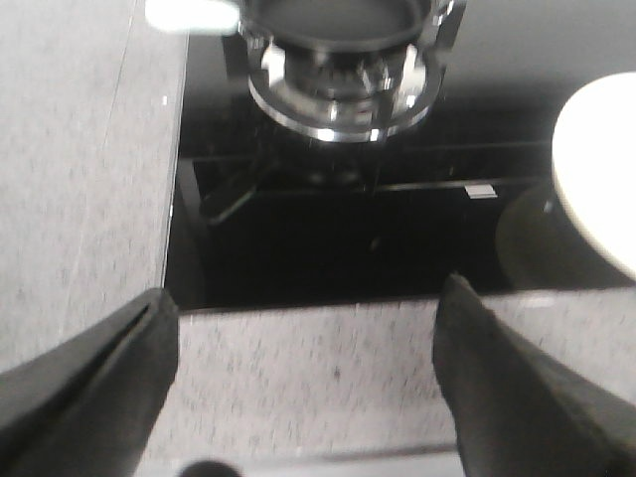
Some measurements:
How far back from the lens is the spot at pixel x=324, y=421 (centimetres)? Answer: 28.2 cm
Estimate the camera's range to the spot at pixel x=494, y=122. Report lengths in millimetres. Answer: 432 mm
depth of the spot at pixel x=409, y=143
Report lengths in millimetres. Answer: 414 mm
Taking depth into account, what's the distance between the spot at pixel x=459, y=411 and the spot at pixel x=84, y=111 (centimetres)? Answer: 42.2 cm
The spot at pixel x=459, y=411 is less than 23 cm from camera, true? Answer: Yes
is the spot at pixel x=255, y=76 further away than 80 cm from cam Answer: No
